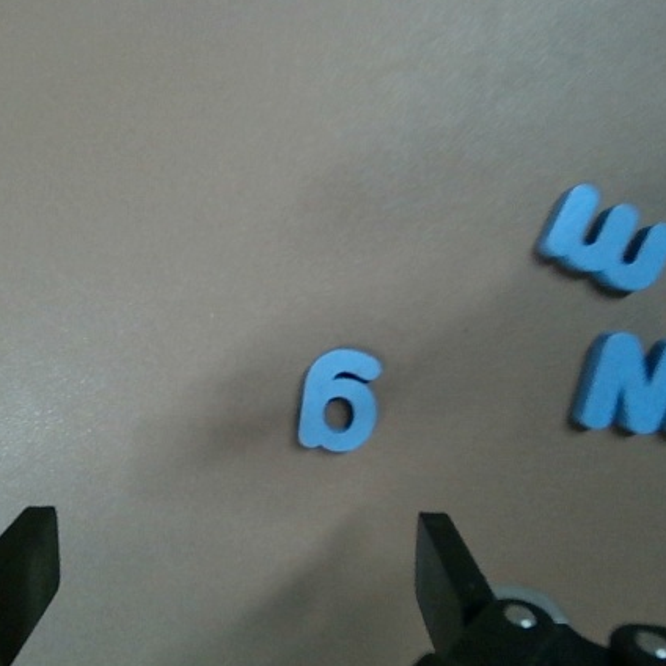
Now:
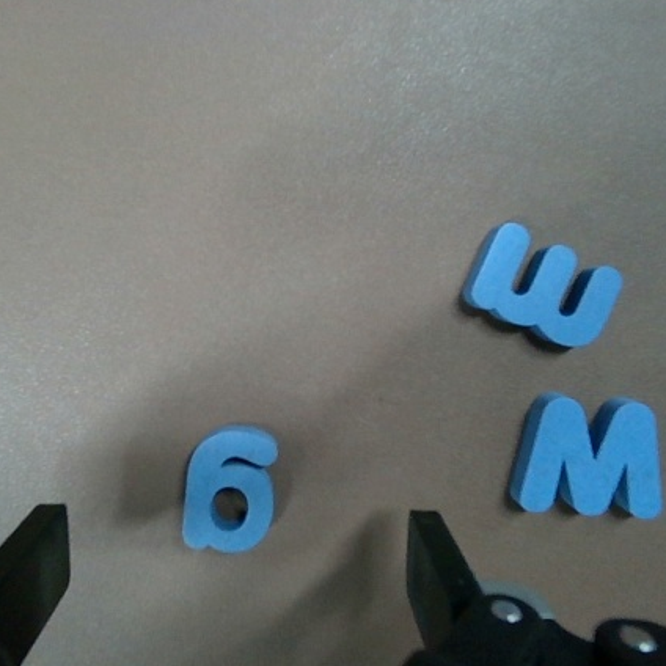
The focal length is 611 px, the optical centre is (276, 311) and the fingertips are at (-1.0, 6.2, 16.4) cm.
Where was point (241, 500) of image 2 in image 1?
[349, 408]
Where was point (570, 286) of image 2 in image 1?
[632, 239]
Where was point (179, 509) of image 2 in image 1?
[295, 415]
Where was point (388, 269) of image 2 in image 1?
[475, 222]
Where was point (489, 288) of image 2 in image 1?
[561, 239]
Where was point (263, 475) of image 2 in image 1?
[367, 387]
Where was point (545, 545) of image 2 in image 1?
[602, 461]
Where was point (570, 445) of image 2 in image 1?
[628, 374]
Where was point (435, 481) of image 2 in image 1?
[511, 401]
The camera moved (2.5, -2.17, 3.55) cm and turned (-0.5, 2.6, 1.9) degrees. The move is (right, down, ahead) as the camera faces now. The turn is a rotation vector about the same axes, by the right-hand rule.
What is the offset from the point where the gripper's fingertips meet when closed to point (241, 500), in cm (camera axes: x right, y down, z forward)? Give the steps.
Same point in image 1: (349, 408)
Lens distortion: small
Without the rotation = (349, 408) rotated by (0.5, -2.6, -1.9) degrees = (324, 400)
Disparity in y = 400 - 500 = -100 px
Pixels from centre = 400 - 311 = 89 px
Depth = (focal length * move down - pixels from centre * move ahead) / disparity = (611 * (-2.17) - 89 * 3.55) / (-100) = (-1325.87 - 315.95) / (-100) = -1641.82 / (-100) = 16.4 cm
Right of the camera = (x - centre x) * depth / focal length = (241 - 276) * 16.4 / 611 = -0.9 cm
Down from the camera = (y - centre y) * depth / focal length = (500 - 311) * 16.4 / 611 = 5.1 cm
From the fingertips = (right, down, depth) - fingertips = (-0.9, 5.1, 16.4) - (-1.0, 6.2, 16.4) = (0.1, -1.1, 0.0) cm
Between the fingers? maybe
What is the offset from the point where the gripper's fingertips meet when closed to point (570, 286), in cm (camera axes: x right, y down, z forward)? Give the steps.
Same point in image 1: (632, 239)
Lens distortion: small
Without the rotation = (632, 239) rotated by (0.5, -2.6, -1.9) degrees = (594, 224)
Disparity in y = 224 - 286 = -62 px
Pixels from centre = 224 - 311 = -87 px
Depth = (focal length * move down - pixels from centre * move ahead) / disparity = (611 * (-2.17) - (-87) * 3.55) / (-62) = (-1325.87 - (-308.85)) / (-62) = -1017.02 / (-62) = 16.4 cm
Right of the camera = (x - centre x) * depth / focal length = (570 - 276) * 16.4 / 611 = 7.9 cm
Down from the camera = (y - centre y) * depth / focal length = (286 - 311) * 16.4 / 611 = -0.7 cm
From the fingertips = (right, down, depth) - fingertips = (7.9, -0.7, 16.4) - (-1.0, 6.2, 16.4) = (8.9, -6.9, 0.0) cm
Between the fingers? no
